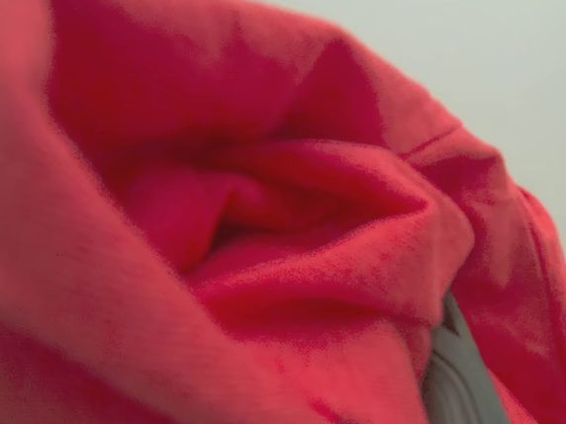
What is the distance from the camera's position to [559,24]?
665 millimetres

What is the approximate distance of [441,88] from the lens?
733 millimetres

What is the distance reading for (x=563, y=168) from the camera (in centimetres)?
68.0

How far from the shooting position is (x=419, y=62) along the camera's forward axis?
0.742 metres

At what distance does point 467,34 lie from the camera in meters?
0.714

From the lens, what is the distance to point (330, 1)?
786 mm
